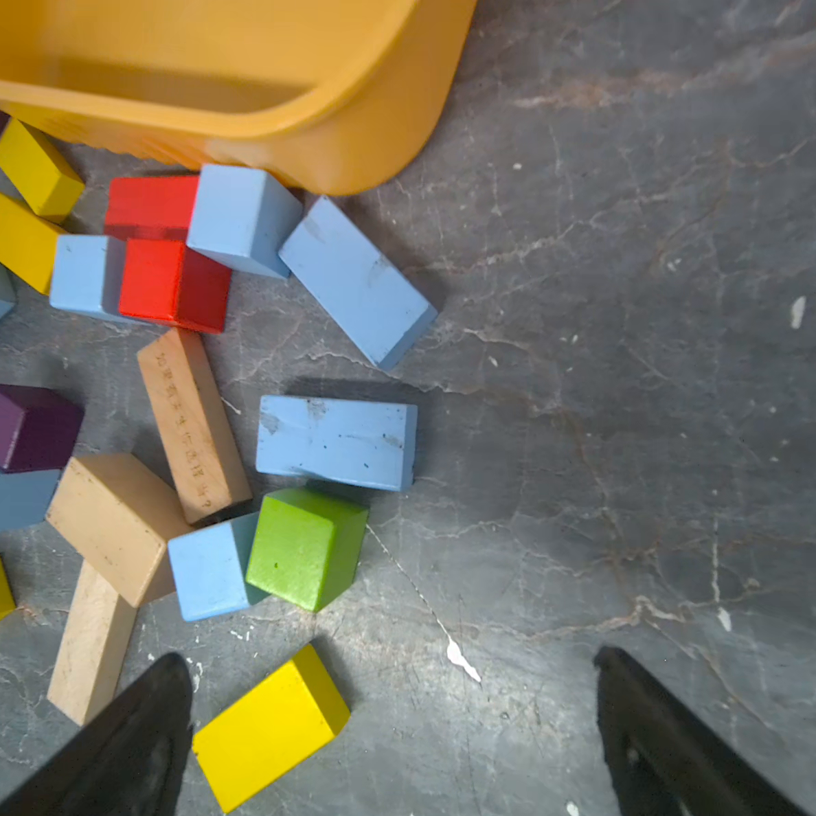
If the picture were rotated 90 degrees to the right, would the purple cube @ (28,422) sit below or above the blue brick @ (348,442)? Above.
If the blue brick @ (348,442) slid into the purple cube @ (28,422), which way would the purple cube @ (28,422) get knocked from the camera's view, right or left? Left.
